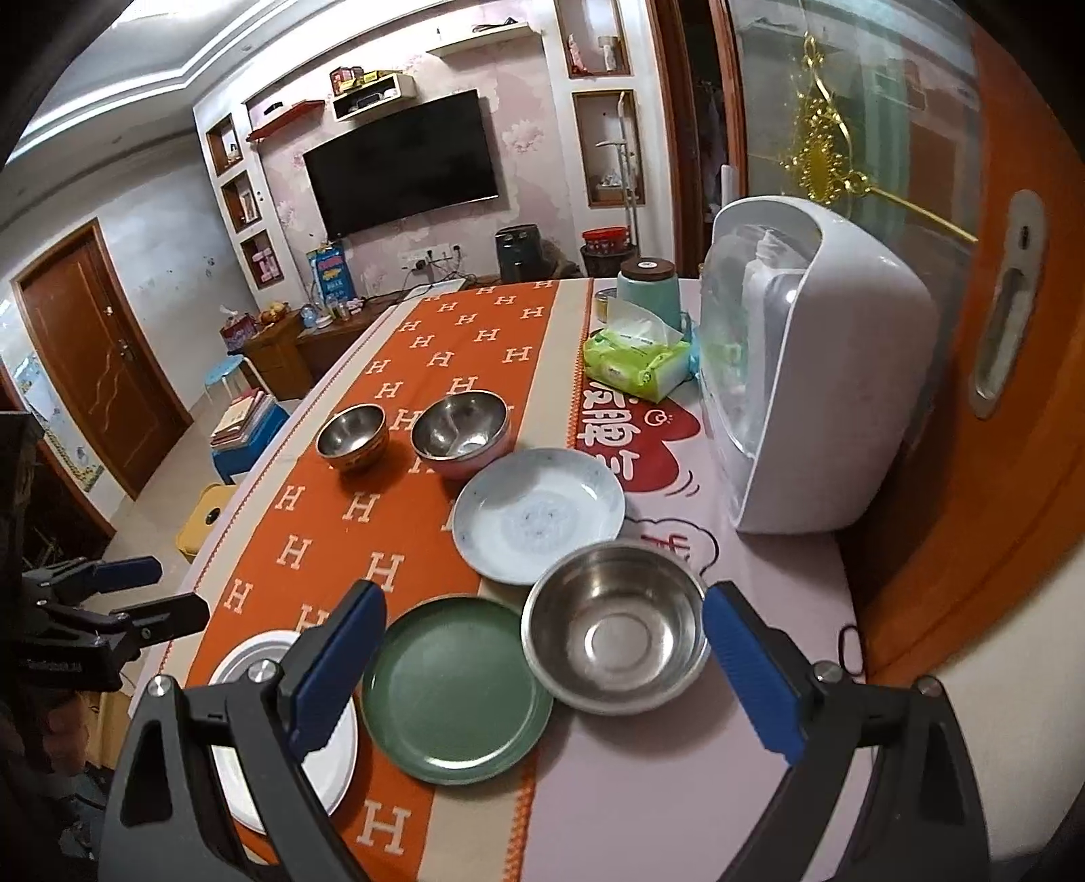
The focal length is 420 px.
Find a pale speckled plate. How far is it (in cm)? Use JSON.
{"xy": [540, 503], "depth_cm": 45.1}
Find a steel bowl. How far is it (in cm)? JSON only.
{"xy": [461, 433], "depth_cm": 50.9}
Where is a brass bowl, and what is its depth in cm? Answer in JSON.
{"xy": [348, 430], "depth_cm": 55.4}
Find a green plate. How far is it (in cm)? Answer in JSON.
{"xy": [454, 702], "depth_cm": 30.7}
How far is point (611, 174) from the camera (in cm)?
161.8
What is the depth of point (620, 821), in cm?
22.2
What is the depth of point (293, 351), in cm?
216.3
